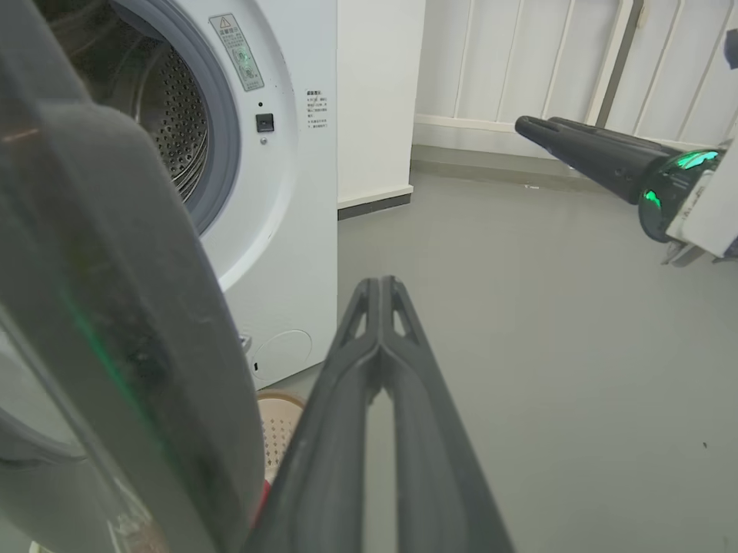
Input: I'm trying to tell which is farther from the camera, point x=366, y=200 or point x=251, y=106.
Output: point x=366, y=200
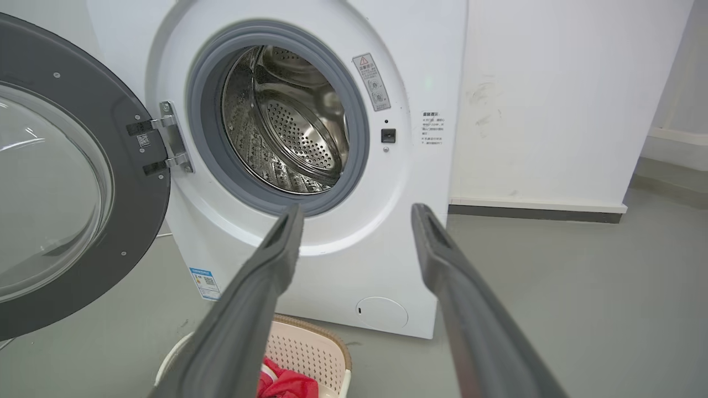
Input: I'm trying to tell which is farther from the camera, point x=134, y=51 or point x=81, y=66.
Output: point x=134, y=51
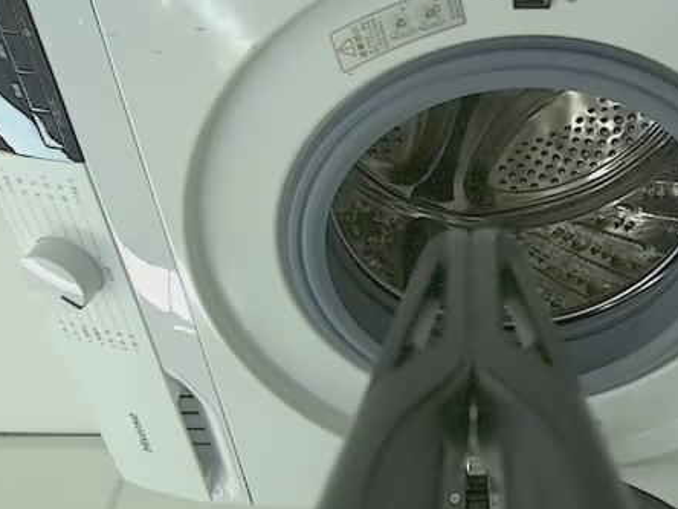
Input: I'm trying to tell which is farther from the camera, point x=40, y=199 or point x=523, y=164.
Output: point x=523, y=164
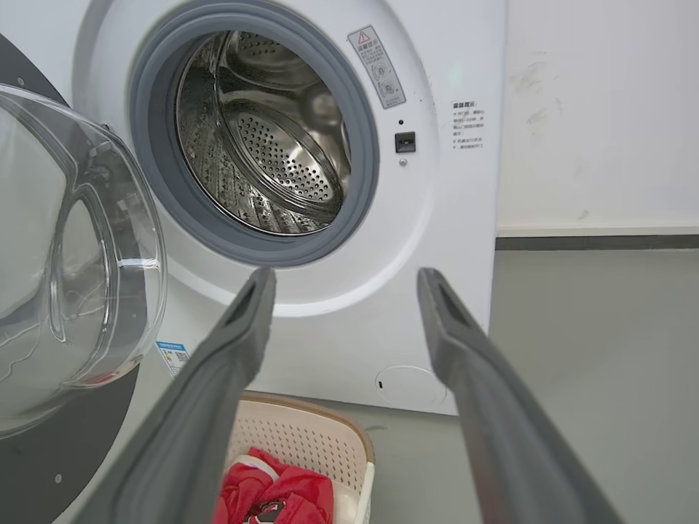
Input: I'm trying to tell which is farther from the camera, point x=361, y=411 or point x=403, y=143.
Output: point x=361, y=411
